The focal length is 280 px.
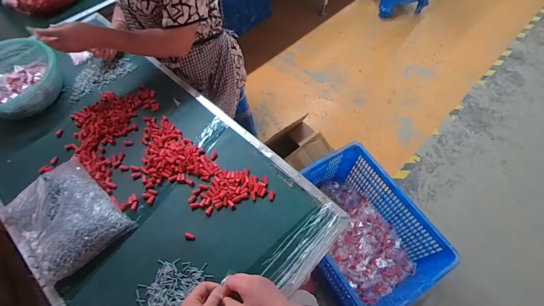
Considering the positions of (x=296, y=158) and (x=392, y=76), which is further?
(x=392, y=76)

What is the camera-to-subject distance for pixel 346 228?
1330 mm

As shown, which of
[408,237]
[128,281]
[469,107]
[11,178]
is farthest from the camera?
[469,107]

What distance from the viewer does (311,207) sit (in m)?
0.711

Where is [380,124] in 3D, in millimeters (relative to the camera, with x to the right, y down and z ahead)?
(675, -177, 1769)

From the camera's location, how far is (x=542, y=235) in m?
1.403

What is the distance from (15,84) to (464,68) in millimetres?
2342

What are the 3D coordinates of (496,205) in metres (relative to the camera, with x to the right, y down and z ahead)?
(1.211, 0.284, 1.538)

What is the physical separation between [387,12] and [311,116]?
45.28 inches

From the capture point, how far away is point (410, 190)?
62.06 inches

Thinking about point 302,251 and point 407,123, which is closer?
point 302,251

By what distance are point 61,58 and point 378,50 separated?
195.4 cm

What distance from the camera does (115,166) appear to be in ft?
2.550

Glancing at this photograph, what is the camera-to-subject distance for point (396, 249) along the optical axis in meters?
1.326

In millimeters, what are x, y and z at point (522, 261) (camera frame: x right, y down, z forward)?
(1227, 531, 1398)

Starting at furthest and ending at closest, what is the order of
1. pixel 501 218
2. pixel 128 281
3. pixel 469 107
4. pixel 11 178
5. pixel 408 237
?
pixel 469 107 → pixel 501 218 → pixel 408 237 → pixel 11 178 → pixel 128 281

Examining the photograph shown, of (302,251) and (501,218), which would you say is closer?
(302,251)

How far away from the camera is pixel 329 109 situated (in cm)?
183.9

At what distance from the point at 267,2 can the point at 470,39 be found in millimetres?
1511

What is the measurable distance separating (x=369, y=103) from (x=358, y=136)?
27.7cm

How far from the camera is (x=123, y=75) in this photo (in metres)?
0.961

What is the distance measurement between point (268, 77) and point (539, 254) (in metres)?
1.763

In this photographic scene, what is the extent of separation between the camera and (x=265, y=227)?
69.7 cm
